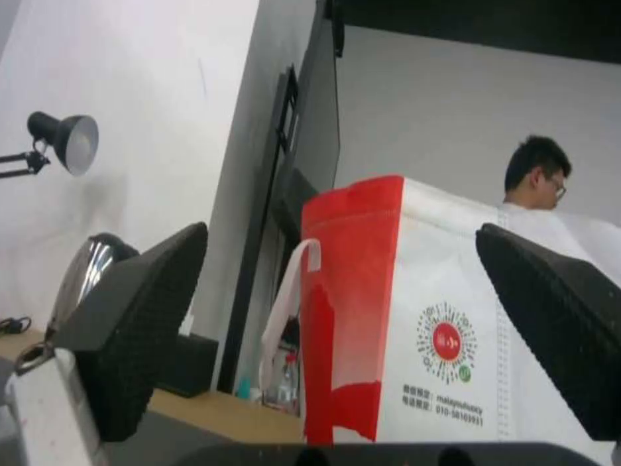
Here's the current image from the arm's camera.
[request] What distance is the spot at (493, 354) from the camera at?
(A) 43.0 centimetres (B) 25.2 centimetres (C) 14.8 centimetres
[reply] B
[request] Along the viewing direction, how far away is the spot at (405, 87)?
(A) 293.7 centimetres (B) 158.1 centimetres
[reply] A
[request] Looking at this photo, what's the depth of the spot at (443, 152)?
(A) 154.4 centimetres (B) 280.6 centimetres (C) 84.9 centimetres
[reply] B
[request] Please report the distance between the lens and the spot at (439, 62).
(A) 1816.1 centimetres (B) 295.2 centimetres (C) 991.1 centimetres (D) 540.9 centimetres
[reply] B
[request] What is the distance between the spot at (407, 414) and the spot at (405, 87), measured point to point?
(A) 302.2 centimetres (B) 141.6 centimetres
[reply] A
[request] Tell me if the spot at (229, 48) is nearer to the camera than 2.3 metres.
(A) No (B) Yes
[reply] B
